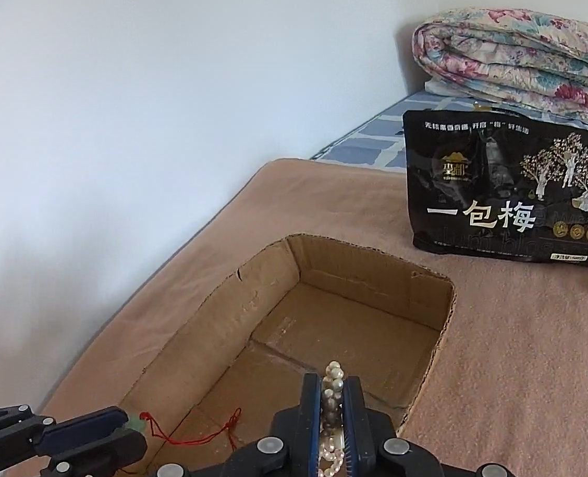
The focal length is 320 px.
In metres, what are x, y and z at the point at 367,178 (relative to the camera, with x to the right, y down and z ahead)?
(0.107, -0.091, 0.463)

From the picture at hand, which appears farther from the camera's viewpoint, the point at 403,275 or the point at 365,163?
the point at 365,163

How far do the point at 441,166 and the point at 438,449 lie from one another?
0.239 meters

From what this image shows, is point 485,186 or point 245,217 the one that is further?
point 245,217

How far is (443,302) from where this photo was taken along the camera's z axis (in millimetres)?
216

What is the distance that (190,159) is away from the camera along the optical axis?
1.490 ft

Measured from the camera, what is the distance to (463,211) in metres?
0.278

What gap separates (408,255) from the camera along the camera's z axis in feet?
1.069

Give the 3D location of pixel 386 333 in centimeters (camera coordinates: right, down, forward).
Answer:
(7.6, 7.7, 25.0)

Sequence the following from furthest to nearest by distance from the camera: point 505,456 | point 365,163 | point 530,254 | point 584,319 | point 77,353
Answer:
1. point 365,163
2. point 77,353
3. point 530,254
4. point 584,319
5. point 505,456

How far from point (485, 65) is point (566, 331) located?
0.844 m

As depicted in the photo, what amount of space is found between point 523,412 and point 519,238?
0.170m

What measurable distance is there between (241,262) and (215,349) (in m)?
0.146

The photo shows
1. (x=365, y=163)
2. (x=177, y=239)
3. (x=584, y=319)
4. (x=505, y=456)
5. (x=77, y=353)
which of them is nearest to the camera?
(x=505, y=456)

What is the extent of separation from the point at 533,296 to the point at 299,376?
9.07 inches

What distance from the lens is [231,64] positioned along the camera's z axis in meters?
0.463

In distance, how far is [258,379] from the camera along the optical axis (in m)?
0.247

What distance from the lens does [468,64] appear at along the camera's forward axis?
0.738 m

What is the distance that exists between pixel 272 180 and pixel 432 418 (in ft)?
1.390

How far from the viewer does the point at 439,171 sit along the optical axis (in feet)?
0.899

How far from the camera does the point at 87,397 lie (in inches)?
11.14

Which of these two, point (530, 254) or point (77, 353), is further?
point (77, 353)

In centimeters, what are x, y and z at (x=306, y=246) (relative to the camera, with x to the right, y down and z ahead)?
(1.2, 0.7, 29.4)
